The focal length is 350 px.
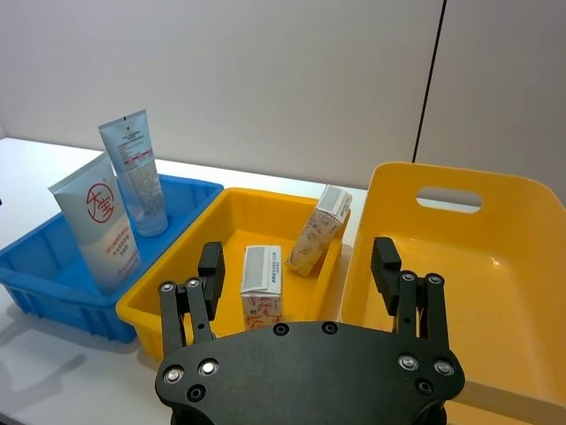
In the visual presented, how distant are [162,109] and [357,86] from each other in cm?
35.8

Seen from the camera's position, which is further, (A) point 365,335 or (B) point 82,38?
(B) point 82,38

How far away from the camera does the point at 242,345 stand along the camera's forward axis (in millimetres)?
117

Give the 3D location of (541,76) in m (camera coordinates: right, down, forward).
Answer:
(0.313, -0.164, 0.419)

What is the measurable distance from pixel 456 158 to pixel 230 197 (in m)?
0.33

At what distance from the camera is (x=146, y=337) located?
12.87 inches

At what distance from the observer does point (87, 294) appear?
1.089ft

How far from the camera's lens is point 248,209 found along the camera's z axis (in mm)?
485

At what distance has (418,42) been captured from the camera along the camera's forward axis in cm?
44.2

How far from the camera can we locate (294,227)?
47.4 cm

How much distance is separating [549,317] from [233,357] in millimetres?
341

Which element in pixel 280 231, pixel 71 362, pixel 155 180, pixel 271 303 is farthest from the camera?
pixel 280 231

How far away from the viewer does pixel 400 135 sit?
0.52 meters

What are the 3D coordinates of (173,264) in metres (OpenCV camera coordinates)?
(-0.120, 0.058, 0.376)

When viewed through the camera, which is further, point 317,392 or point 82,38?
point 82,38

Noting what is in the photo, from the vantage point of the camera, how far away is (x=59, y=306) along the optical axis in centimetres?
36.4

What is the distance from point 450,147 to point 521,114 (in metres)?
0.09

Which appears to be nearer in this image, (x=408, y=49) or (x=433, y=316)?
(x=433, y=316)

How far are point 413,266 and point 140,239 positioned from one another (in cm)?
36.1

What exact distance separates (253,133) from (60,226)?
0.32m

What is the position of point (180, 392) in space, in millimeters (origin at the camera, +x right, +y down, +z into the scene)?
(-31, 55, 105)

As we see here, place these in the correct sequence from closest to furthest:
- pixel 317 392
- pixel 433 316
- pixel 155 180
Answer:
pixel 317 392
pixel 433 316
pixel 155 180

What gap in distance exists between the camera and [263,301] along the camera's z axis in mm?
286
